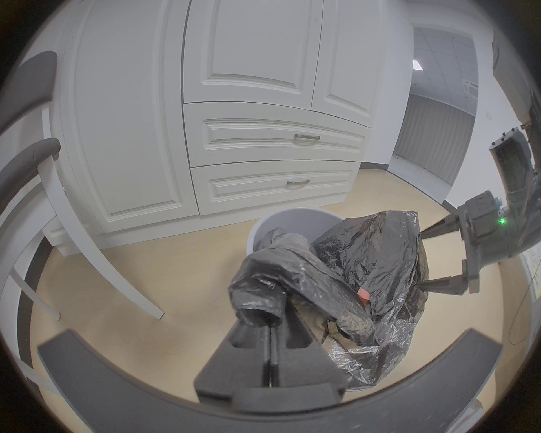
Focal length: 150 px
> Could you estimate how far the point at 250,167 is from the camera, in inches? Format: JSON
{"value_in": 18.7}
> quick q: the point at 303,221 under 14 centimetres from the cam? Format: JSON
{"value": false}
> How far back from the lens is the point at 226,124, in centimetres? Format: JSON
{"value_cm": 36.2}
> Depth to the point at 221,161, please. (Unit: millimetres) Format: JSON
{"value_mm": 423}
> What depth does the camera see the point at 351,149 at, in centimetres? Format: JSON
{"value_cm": 59.4}
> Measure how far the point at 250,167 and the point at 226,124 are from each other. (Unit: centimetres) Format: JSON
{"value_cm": 15.8}
